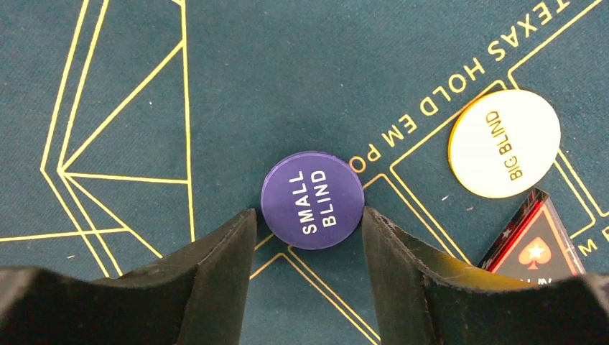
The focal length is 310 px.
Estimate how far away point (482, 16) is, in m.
0.125
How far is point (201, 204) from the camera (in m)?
0.149
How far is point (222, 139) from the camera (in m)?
0.140
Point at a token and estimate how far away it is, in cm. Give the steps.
Location: (312, 199)
Edge pixels: (261, 200), (363, 200)
Span in the image = 363 − 261 = 102 px
True span ≈ 4.5 cm
Depth = focal length × true span ÷ span in the image = 310 × 4.5 ÷ 102 = 13.7 cm
